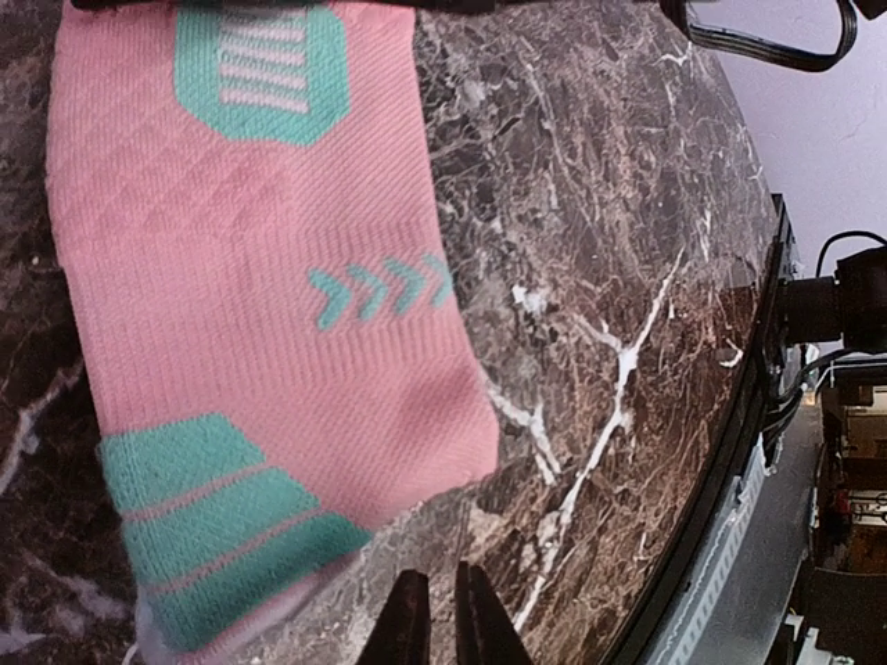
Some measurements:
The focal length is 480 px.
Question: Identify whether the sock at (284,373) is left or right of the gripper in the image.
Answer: left

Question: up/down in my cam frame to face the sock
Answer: up

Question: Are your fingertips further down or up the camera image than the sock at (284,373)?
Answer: down

